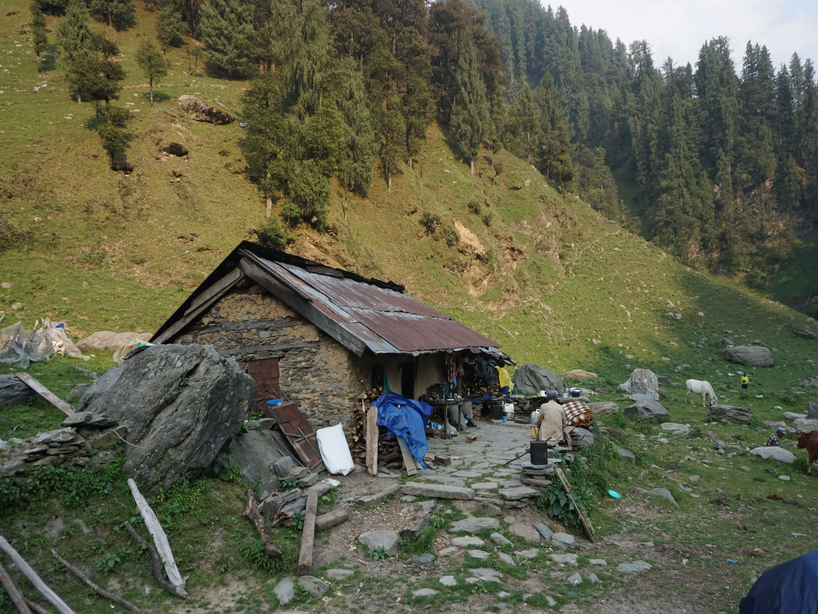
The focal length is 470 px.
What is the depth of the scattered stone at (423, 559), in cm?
729.7
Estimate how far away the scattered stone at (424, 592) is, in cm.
632.8
